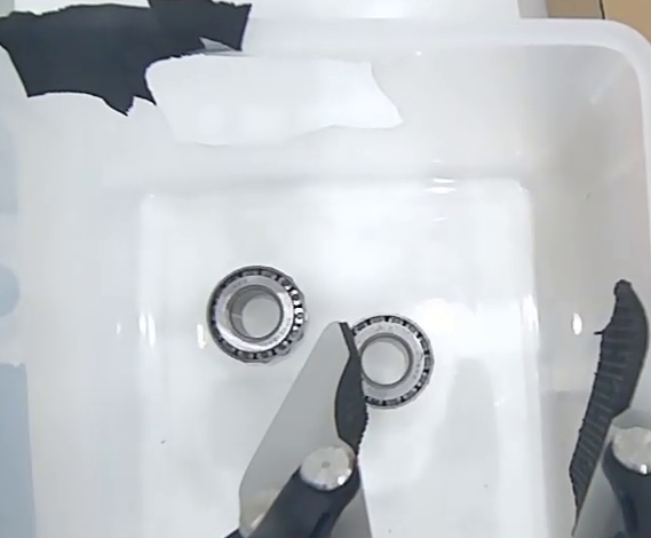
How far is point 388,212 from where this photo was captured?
0.793ft

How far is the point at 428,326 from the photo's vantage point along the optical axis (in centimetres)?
23.2

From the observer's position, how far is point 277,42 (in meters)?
0.161

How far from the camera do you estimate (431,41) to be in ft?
0.514

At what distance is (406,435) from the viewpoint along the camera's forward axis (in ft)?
0.740

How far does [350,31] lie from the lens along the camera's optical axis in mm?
159

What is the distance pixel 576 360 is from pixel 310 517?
0.498 ft

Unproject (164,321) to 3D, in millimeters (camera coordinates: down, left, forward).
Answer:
(22, 66, 248)

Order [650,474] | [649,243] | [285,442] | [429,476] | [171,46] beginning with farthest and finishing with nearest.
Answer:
[429,476] > [171,46] > [649,243] > [285,442] > [650,474]

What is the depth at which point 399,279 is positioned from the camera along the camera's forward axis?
0.777 ft

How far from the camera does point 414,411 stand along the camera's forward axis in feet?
0.744

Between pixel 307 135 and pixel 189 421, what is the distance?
124mm

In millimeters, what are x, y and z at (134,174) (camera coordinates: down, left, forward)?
(-38, 77, 256)

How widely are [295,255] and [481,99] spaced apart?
0.336 ft

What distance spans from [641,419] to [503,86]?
12.6 cm

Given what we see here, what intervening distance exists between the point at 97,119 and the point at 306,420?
14.3 cm

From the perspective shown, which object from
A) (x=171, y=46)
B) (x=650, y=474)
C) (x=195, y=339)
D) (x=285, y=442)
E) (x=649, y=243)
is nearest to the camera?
(x=650, y=474)

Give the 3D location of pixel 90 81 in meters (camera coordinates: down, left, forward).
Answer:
(-0.051, 0.064, 0.177)

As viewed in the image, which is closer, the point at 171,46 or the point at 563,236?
the point at 171,46

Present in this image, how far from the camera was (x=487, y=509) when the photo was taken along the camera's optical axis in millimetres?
215

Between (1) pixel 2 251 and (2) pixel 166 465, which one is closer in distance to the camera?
(1) pixel 2 251

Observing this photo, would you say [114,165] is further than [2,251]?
Yes
